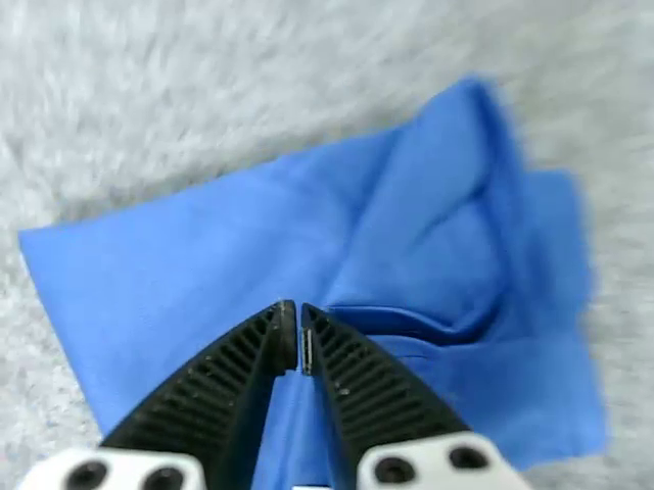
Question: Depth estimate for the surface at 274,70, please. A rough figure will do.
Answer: About 16cm.

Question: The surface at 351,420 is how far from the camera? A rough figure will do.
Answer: About 9cm.

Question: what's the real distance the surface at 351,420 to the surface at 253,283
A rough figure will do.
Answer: About 9cm.

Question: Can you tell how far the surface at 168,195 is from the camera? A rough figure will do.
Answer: About 17cm.

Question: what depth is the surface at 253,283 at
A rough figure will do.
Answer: About 16cm.

